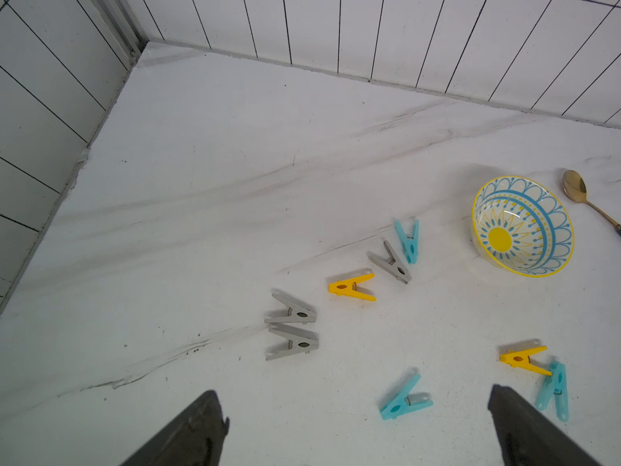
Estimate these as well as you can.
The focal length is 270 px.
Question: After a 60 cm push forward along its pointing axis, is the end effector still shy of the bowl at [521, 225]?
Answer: No.

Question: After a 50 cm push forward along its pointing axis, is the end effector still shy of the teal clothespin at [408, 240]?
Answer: No.

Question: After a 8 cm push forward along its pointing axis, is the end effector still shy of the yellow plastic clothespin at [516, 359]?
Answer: Yes.

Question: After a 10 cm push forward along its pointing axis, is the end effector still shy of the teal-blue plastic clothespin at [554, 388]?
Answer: Yes.

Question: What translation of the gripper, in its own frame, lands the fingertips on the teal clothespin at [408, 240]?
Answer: The hand-frame displacement from the fingertips to the teal clothespin at [408, 240] is 0.075 m to the right, 0.063 m down and 0.246 m forward.

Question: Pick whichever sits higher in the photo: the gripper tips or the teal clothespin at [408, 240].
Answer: In the photo, the teal clothespin at [408, 240] appears higher than the gripper tips.

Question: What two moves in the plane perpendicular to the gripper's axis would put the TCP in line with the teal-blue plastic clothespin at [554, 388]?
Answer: Shift 0.226 m to the right and 0.180 m down.

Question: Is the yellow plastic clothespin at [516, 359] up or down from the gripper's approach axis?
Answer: In the gripper's own frame, pointing straight at the yellow plastic clothespin at [516, 359] requires the gripper to move down.

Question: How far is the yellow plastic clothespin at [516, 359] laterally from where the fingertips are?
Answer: 0.193 m to the right, more or less.

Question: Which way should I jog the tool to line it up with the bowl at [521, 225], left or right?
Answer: Confirmed: right.

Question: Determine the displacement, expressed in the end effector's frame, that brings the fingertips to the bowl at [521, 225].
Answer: The TCP reaches the bowl at [521, 225] after a tool-frame translation of 0.227 m to the right, 0.054 m down and 0.268 m forward.

